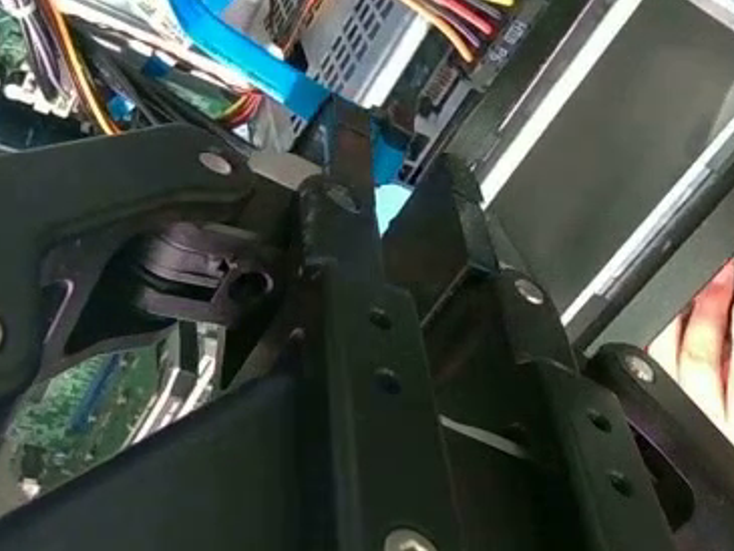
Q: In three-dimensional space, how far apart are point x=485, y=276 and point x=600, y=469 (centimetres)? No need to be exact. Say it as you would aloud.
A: five centimetres
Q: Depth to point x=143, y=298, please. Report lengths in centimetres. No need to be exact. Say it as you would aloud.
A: eleven centimetres
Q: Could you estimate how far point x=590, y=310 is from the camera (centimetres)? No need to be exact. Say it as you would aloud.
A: twenty-three centimetres
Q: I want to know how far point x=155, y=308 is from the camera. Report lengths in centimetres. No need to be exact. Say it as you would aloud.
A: eleven centimetres
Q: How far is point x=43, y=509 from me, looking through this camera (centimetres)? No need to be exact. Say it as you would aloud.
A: six centimetres
